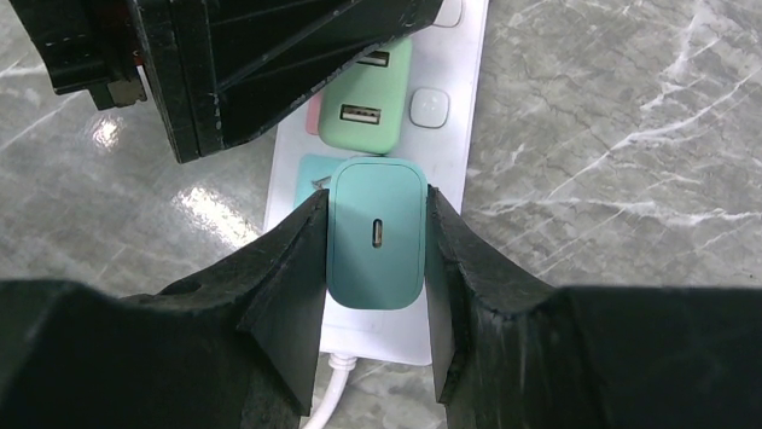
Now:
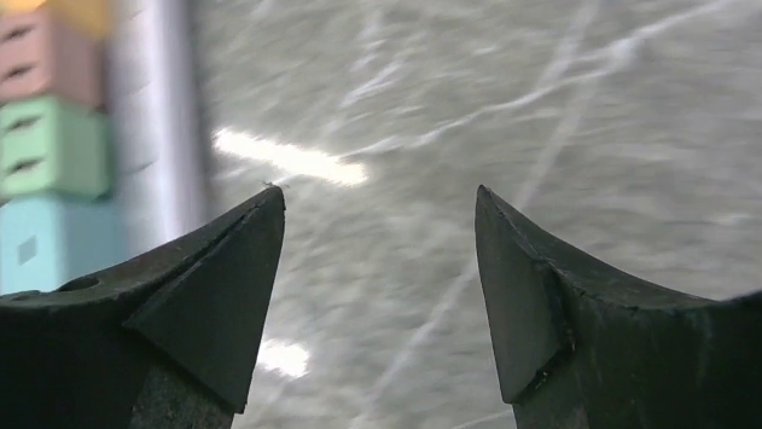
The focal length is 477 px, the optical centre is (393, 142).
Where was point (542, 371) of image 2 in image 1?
on the gripper
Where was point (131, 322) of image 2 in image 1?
on the gripper
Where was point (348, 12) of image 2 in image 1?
[655, 36]
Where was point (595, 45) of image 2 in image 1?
out of view
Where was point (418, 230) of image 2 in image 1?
hidden
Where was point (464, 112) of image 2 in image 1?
[737, 207]
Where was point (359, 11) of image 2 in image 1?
[668, 40]
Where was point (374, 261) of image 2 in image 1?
hidden
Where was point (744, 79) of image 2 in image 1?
out of view
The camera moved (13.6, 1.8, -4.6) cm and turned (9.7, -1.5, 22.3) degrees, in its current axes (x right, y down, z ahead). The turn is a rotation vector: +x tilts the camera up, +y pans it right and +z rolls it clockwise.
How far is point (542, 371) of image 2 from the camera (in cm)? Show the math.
In image 1: it moves with the camera, so can't triangulate
Depth ≈ 7.8 cm
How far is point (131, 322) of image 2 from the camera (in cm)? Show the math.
In image 1: it moves with the camera, so can't triangulate
Depth ≈ 6.6 cm
